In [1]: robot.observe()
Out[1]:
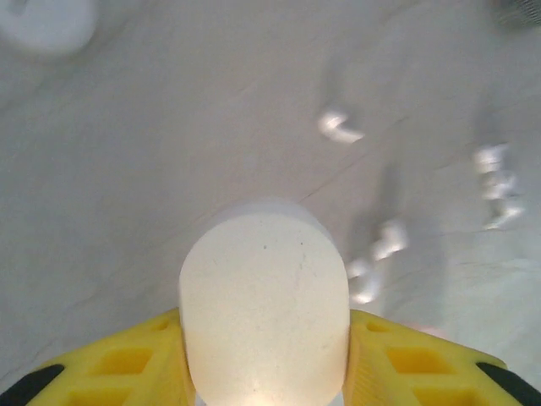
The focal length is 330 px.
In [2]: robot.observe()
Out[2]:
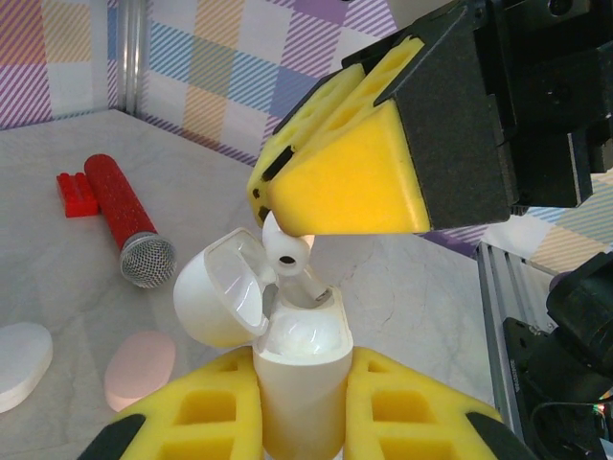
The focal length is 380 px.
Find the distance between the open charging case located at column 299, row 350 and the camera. 0.075 m
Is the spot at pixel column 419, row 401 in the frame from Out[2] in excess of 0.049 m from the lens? Yes
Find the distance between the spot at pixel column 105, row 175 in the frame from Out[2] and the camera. 0.438 m
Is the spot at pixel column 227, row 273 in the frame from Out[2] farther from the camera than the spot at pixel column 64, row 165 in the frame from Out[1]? No
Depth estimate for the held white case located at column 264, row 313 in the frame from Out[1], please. 0.074 m
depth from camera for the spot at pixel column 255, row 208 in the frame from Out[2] 0.111 m
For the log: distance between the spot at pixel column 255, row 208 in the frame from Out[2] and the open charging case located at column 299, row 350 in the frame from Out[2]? 0.049 m
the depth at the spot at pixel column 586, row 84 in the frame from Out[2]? 0.099 m
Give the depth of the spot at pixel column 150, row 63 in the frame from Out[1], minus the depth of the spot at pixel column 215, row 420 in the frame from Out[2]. 0.126 m
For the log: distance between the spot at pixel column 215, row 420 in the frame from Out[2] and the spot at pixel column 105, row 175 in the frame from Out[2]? 0.437 m
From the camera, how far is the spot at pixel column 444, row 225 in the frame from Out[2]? 0.097 m
